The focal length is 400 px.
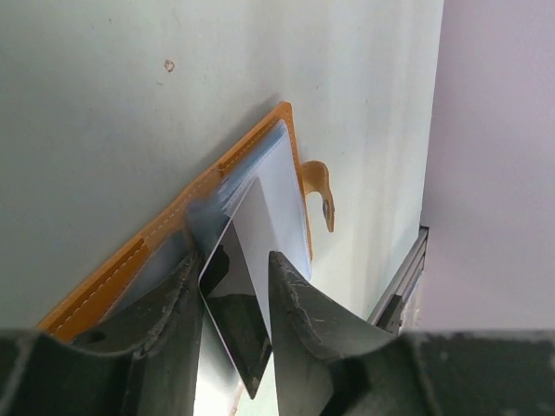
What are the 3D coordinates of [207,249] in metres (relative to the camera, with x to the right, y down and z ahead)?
(-0.025, 0.015, 0.140)

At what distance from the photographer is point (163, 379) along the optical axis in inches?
2.65

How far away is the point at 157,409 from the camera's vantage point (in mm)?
64

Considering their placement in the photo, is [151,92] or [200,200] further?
[200,200]

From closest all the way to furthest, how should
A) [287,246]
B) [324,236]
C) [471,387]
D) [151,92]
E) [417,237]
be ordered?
[471,387]
[151,92]
[287,246]
[324,236]
[417,237]

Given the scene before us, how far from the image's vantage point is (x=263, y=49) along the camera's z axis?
0.18 meters

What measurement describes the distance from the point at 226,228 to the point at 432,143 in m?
0.58

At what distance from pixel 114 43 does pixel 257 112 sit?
0.08 m

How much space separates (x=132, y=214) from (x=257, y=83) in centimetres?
8.6

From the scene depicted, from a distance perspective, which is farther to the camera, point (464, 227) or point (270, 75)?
point (464, 227)

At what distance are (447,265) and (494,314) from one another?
0.11m

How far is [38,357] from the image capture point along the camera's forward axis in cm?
3.2

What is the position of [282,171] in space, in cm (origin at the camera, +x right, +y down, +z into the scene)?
(0.1, -1.7, 18.1)

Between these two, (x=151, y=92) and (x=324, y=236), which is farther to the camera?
(x=324, y=236)

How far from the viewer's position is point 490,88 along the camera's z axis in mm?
597

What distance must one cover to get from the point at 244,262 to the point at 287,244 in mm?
42

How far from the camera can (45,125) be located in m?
0.09

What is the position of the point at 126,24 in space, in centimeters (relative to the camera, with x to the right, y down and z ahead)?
(-4.3, -5.3, 11.1)

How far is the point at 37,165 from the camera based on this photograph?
0.09 meters

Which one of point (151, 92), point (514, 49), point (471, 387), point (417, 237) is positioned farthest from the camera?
point (417, 237)

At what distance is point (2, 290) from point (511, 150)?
66.6 centimetres

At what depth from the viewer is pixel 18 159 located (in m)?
0.09

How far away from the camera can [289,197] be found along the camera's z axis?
0.627 feet
